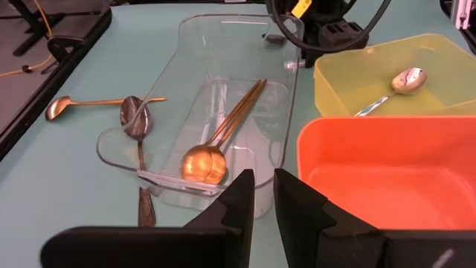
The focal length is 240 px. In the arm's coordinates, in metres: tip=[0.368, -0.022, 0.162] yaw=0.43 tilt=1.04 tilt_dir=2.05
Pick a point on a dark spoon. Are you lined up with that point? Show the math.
Dark spoon: pixel (137, 119)
Where the gripper would land if it went straight down: (264, 263)
Gap right in the picture ≈ -0.173 m
Gap up in the picture ≈ 0.189 m
Picture right, in the arm's axes = (cos(yaw), sin(yaw)) = (cos(0.43), sin(0.43)) = (0.909, 0.417)
Picture up, in the arm's axes = (-sin(yaw), cos(yaw)) = (-0.417, 0.909)
Move = gap right * picture right + gap up * picture up = -0.173 * (0.909, 0.417) + 0.189 * (-0.417, 0.909) = (-0.236, 0.100) m
Goal = tip + move = (0.368, -0.022) + (-0.236, 0.100) = (0.132, 0.078) m
Distance to move = sqrt((-0.236)^2 + 0.100^2) = 0.256 m
Lined up (within 0.02 m)? 0.256 >= 0.02, so no
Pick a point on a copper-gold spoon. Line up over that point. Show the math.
Copper-gold spoon: pixel (213, 152)
Where the gripper would land if it went straight down: (264, 263)
Gap right in the picture ≈ -0.054 m
Gap up in the picture ≈ 0.114 m
Picture right, in the arm's axes = (cos(yaw), sin(yaw)) = (cos(0.43), sin(0.43)) = (0.909, 0.417)
Picture up, in the arm's axes = (-sin(yaw), cos(yaw)) = (-0.417, 0.909)
Move = gap right * picture right + gap up * picture up = -0.054 * (0.909, 0.417) + 0.114 * (-0.417, 0.909) = (-0.097, 0.081) m
Goal = tip + move = (0.368, -0.022) + (-0.097, 0.081) = (0.271, 0.059) m
Distance to move = sqrt((-0.097)^2 + 0.081^2) = 0.126 m
Lined up before moving (within 0.02 m)? 0.126 >= 0.02, so no
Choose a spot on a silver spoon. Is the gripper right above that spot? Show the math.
Silver spoon: pixel (405, 80)
Where the gripper would land if it went straight down: (264, 263)
Gap right in the picture ≈ 0.215 m
Gap up in the picture ≈ 0.222 m
Picture right, in the arm's axes = (cos(yaw), sin(yaw)) = (cos(0.43), sin(0.43)) = (0.909, 0.417)
Picture up, in the arm's axes = (-sin(yaw), cos(yaw)) = (-0.417, 0.909)
Move = gap right * picture right + gap up * picture up = 0.215 * (0.909, 0.417) + 0.222 * (-0.417, 0.909) = (0.103, 0.291) m
Goal = tip + move = (0.368, -0.022) + (0.103, 0.291) = (0.471, 0.269) m
Distance to move = sqrt(0.103^2 + 0.291^2) = 0.309 m
Lined up (within 0.02 m)? 0.309 >= 0.02, so no
